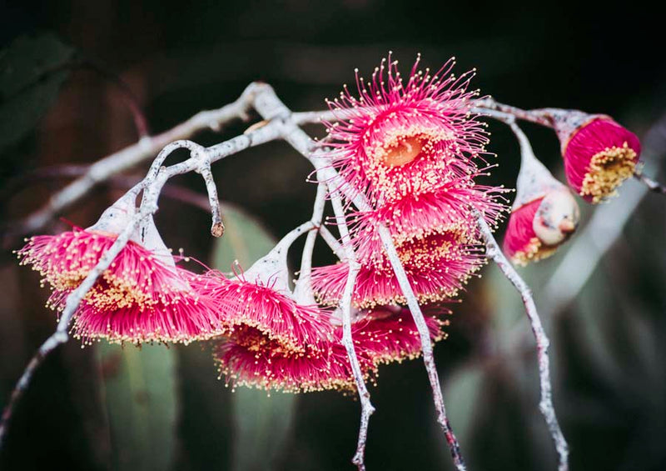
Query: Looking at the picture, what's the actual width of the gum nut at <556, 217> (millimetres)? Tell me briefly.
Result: roughly 20 mm
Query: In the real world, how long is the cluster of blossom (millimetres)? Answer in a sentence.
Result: It measures roughly 188 mm.
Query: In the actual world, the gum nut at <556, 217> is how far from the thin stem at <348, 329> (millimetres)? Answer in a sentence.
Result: The distance is about 100 mm.
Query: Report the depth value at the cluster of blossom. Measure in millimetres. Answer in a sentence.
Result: It's 296 mm away.
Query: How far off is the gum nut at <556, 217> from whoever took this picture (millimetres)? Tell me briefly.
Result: Depth: 326 mm.
